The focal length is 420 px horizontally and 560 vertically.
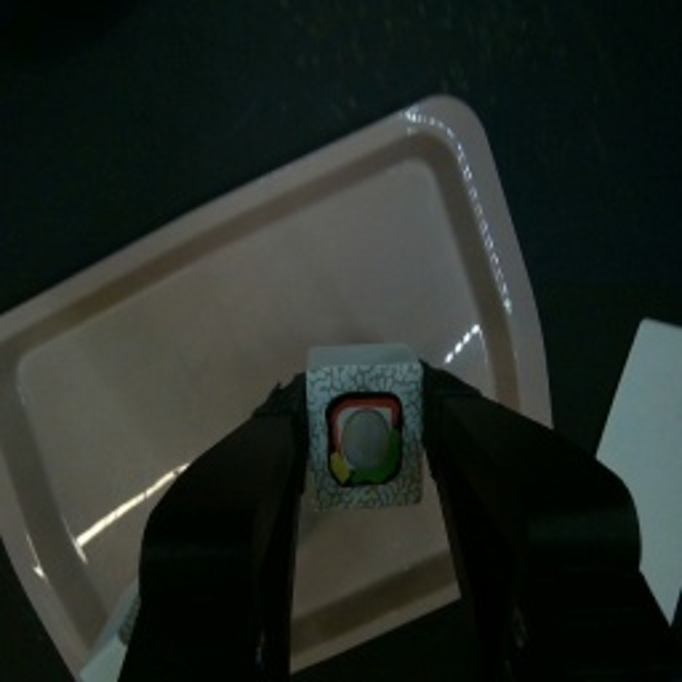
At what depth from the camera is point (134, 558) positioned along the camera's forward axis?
198 millimetres

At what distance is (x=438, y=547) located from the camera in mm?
207

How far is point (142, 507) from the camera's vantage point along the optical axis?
196mm

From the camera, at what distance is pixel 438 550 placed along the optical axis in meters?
0.207

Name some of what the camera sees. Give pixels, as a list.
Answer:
- pink tray (161, 374)
